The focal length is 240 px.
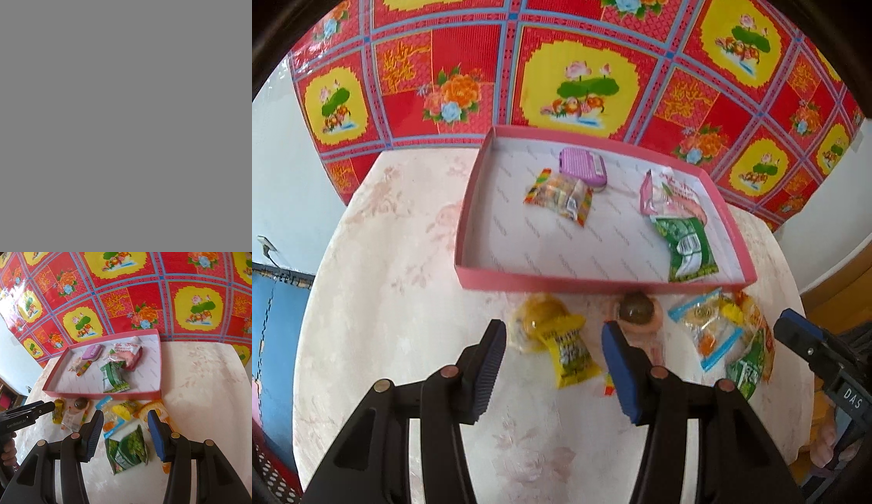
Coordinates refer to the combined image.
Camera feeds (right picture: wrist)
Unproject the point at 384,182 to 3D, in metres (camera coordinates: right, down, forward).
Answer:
(-0.175, -0.085, 0.192)

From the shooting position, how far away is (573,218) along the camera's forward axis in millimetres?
203

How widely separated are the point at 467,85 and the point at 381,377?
261mm

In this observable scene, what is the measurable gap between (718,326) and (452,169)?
0.955 feet

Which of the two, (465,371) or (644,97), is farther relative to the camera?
(644,97)

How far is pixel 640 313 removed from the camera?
0.159 metres

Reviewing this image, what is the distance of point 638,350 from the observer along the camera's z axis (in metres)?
0.089

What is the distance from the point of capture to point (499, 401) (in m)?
0.126

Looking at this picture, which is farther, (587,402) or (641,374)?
(587,402)

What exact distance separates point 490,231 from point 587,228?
8.3 centimetres

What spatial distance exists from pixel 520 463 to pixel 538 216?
189 mm

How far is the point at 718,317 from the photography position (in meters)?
0.159

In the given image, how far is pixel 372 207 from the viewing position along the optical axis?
17.5cm

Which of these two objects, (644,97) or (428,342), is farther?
(644,97)

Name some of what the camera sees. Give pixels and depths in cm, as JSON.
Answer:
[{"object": "purple tin", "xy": [584, 166], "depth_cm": 22.1}, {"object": "yellow snack packet", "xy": [557, 344], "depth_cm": 12.9}, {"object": "pink spouted pouch", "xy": [666, 190], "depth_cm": 20.7}, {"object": "rainbow-edged candy bag", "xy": [557, 195], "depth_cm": 19.3}, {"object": "pinkish wrapper", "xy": [635, 311], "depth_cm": 15.9}]

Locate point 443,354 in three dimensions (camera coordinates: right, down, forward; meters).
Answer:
(-0.070, 0.059, 0.134)

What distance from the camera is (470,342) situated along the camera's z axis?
5.59 inches

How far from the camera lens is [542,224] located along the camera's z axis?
0.197 m
